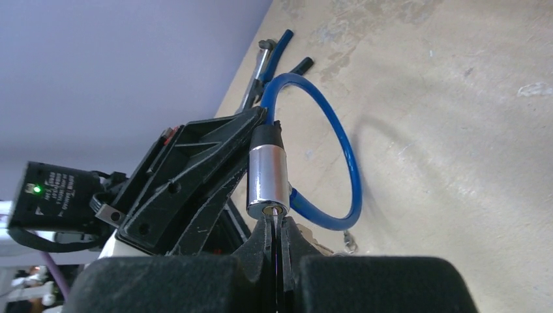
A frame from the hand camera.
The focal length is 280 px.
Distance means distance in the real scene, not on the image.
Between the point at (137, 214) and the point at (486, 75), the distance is 348 mm.
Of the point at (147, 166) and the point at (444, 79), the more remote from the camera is the point at (444, 79).
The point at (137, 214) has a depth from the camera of 184 mm.
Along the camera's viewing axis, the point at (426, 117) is 328 mm out.
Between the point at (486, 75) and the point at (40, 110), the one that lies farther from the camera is the point at (40, 110).
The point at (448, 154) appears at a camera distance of 302 mm.
